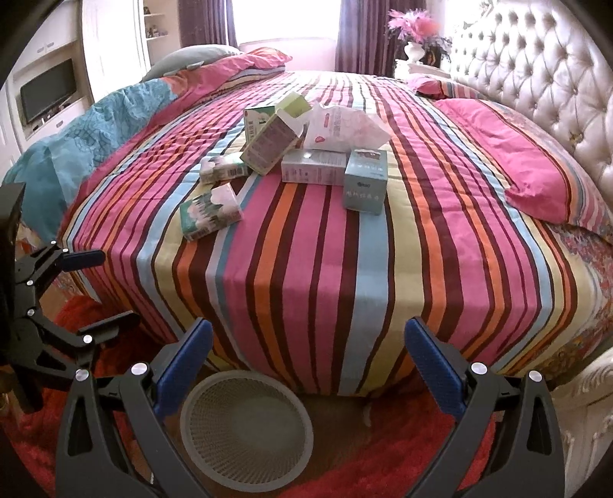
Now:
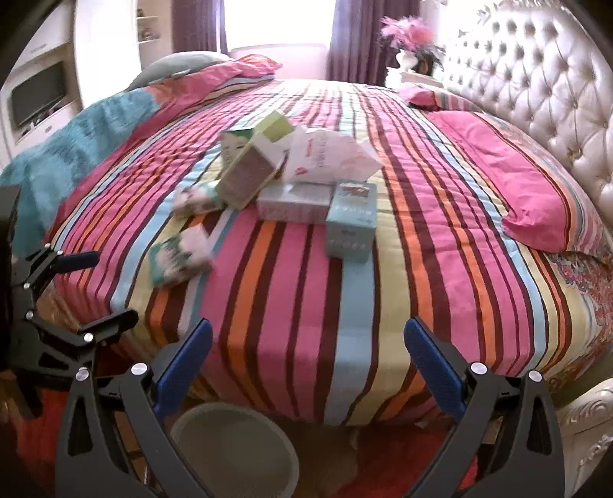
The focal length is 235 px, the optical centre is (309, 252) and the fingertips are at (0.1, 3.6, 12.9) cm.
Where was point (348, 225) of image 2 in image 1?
[363, 177]
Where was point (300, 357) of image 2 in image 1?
[323, 291]
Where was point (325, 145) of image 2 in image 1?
[340, 118]
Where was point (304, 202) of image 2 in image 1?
[323, 165]
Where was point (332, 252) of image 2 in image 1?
[349, 205]
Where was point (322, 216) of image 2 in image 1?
[339, 177]
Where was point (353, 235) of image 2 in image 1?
[367, 187]
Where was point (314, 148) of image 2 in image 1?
[331, 120]
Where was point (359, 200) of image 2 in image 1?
[371, 160]
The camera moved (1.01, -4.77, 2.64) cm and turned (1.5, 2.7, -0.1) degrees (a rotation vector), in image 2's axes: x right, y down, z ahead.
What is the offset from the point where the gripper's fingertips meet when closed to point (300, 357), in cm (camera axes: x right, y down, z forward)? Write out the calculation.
In image 1: (323, 291)
Lens distortion: too large to triangulate
Depth by eye: about 18.8 cm
Right of the camera: about -0.8 cm
Down from the camera: about 9.0 cm
From the fingertips = (right, down, depth) - fingertips = (-0.8, 9.0, 18.8) - (0.1, 3.6, 12.9) = (-0.9, 5.4, 5.9) cm
Between the fingers? no
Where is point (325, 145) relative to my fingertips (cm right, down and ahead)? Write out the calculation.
In image 1: (340, 118)
Lens distortion: too large to triangulate
Depth by eye: about 26.6 cm
Right of the camera: about 1.9 cm
Down from the camera: about -13.1 cm
From the fingertips = (right, down, depth) - fingertips = (1.9, -13.1, 26.6) - (0.1, 3.6, 12.9) = (1.8, -16.7, 13.7) cm
Between the fingers? no
